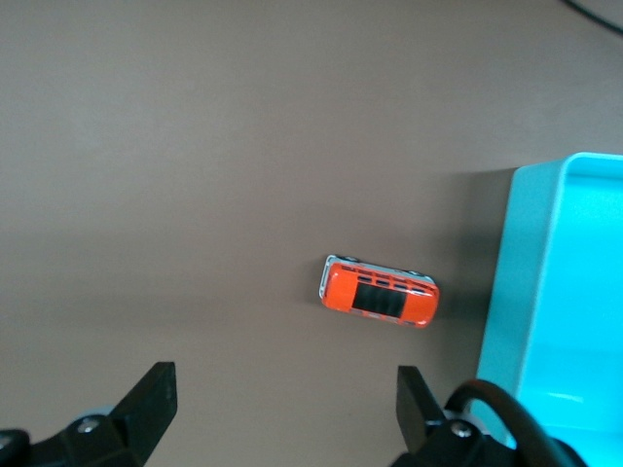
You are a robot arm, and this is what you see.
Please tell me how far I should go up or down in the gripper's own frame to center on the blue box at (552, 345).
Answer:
3.9 inches down.
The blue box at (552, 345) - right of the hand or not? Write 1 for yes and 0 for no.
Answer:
1
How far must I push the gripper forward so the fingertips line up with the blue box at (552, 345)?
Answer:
10.2 inches forward.
